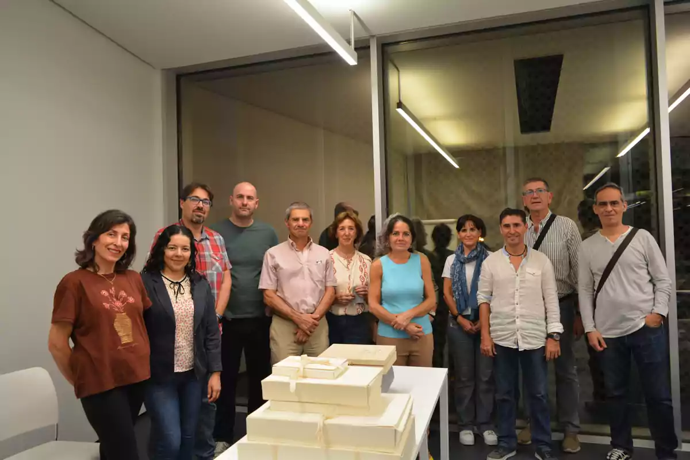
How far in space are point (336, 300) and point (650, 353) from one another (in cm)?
194

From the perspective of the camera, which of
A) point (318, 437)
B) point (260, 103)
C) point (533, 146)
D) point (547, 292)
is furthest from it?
point (260, 103)

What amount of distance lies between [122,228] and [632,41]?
3617 mm

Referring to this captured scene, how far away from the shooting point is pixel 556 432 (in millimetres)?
3359

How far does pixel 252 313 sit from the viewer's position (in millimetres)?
3268

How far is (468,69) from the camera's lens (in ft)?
12.4

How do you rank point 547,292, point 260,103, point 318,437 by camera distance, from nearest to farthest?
1. point 318,437
2. point 547,292
3. point 260,103

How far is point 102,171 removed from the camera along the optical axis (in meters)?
3.58

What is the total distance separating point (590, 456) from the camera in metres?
3.08

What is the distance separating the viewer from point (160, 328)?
221 cm

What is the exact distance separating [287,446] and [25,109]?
2.83 m

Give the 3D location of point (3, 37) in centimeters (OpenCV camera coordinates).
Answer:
(-202, -114, 279)

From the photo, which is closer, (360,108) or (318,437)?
(318,437)

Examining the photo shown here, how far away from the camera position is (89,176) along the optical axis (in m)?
3.45

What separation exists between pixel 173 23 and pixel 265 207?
5.25 feet

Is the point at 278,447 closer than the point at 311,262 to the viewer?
Yes

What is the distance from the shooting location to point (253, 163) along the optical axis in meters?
4.27

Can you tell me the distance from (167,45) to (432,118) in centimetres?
223

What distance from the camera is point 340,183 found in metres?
4.03

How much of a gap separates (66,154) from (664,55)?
4.17 m

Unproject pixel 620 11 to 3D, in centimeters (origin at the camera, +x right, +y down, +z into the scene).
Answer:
(198, -157, 340)

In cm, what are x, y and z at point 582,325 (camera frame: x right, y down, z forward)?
(159, 64, 317)

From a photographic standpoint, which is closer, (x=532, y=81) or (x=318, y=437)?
(x=318, y=437)
